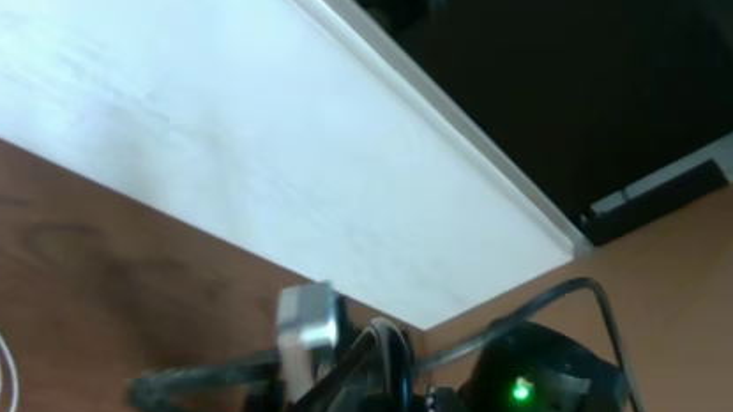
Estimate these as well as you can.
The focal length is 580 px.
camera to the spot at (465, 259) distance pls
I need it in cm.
Estimated at 99.3 centimeters.

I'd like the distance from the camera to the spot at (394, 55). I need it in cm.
Estimated at 65.3 centimeters.

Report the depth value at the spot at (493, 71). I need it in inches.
The camera is 35.2 inches from the spot at (493, 71).

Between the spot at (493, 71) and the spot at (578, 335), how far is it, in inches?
That's roughly 18.7 inches.

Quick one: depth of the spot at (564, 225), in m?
Around 0.986 meters.

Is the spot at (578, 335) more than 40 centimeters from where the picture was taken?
yes

